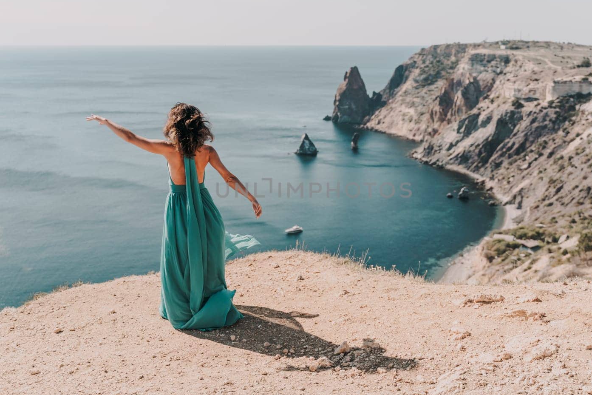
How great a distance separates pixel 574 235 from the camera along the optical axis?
3396 centimetres

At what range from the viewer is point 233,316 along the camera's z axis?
7.27 m

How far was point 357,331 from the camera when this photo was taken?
6.76 meters

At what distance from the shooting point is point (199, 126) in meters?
6.84

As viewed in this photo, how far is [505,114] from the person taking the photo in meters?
74.8

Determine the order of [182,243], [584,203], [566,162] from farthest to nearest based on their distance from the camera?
[566,162]
[584,203]
[182,243]

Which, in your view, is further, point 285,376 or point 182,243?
point 182,243

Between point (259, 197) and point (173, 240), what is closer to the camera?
point (173, 240)

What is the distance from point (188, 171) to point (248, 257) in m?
4.76

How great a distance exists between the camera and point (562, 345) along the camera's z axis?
540 centimetres

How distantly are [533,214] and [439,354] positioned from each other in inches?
2006

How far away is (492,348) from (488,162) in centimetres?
7416

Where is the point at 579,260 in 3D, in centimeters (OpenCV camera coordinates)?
(1272, 283, 2253)

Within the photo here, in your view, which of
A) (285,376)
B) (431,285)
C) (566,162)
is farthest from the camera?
(566,162)

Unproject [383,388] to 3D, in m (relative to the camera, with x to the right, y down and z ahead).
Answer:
(0.87, 1.89, 5.05)

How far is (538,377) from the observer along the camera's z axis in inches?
190

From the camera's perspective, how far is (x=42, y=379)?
18.6 ft

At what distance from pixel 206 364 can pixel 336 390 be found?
65.0 inches

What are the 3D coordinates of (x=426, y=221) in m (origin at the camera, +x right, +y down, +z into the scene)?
(14.79, 2.69, 57.11)

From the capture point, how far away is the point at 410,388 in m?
5.01

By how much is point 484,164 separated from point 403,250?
33269 mm

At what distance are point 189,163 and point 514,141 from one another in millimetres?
71924
